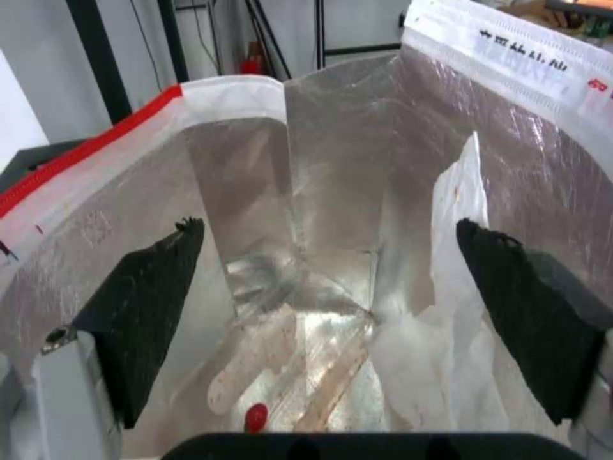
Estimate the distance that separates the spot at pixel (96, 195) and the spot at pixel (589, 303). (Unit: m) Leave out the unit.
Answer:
0.270
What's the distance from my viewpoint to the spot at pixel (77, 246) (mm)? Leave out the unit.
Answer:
224
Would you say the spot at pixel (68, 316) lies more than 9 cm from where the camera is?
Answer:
Yes
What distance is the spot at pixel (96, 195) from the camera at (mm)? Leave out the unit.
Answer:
224
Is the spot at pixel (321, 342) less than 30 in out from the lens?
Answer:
Yes
